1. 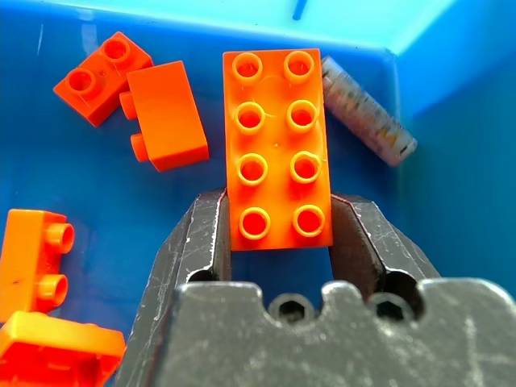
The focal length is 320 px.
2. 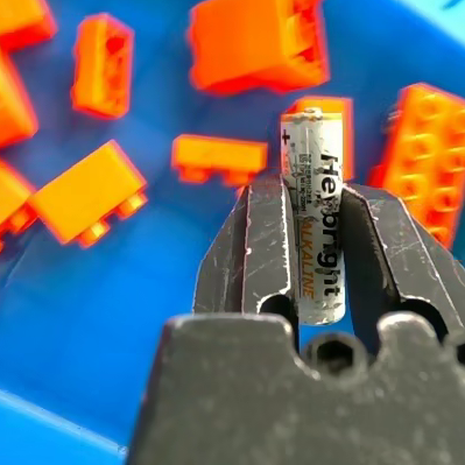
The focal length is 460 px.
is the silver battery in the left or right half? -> right
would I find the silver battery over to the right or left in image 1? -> right
